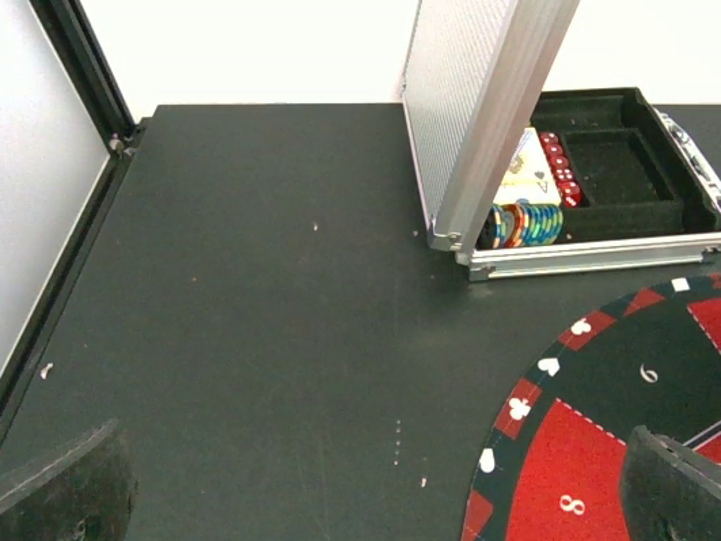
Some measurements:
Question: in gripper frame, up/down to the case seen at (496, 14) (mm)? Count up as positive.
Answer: 75

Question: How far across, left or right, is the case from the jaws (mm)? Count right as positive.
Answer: 58

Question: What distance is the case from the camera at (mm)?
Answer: 273

